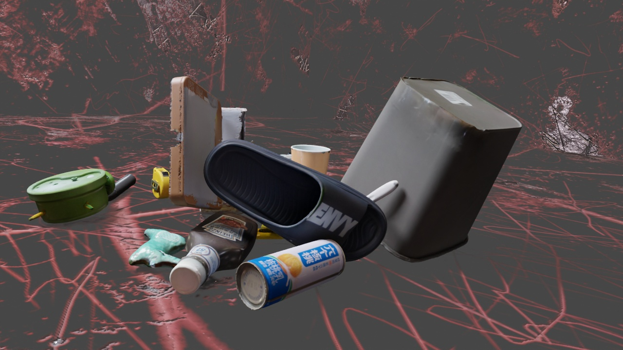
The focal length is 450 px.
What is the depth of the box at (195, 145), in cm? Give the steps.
Opposite edges: (191, 78), (189, 207)
True size ≈ 20.6 cm
Apparent size = √((191 - 189)² + (207 - 78)²) = 129 px
Distance = focal length · true size / apparent size = 450 · 20.6 / 129 = 71.9 cm
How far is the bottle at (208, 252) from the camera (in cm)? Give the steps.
Opposite edges: (171, 285), (256, 223)
True size ≈ 13.7 cm
Apparent size = √((256 - 171)² + (285 - 223)²) = 105 px
Distance = focal length · true size / apparent size = 450 · 13.7 / 105 = 58.7 cm
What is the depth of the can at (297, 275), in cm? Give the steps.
Opposite edges: (237, 290), (344, 255)
True size ≈ 13.3 cm
Apparent size = √((344 - 237)² + (290 - 255)²) = 113 px
Distance = focal length · true size / apparent size = 450 · 13.3 / 113 = 53.0 cm
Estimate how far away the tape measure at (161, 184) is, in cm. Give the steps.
Opposite edges: (160, 167), (160, 198)
True size ≈ 6.3 cm
Apparent size = 198 - 167 = 31 px
Distance = focal length · true size / apparent size = 450 · 6.3 / 31 = 91.5 cm
